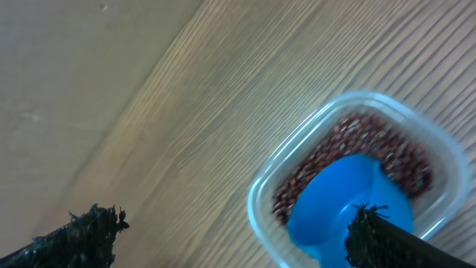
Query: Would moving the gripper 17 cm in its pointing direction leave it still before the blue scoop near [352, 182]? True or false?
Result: False.
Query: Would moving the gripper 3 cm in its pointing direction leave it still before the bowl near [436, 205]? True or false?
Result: True.
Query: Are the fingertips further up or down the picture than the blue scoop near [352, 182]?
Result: Down.
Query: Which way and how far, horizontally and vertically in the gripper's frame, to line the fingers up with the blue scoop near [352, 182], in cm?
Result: right by 8.8; down by 3.9
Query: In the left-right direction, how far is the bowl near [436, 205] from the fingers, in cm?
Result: right by 13.7
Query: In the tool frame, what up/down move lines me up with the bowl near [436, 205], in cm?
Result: down by 4.2
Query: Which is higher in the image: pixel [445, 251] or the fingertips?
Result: The fingertips.
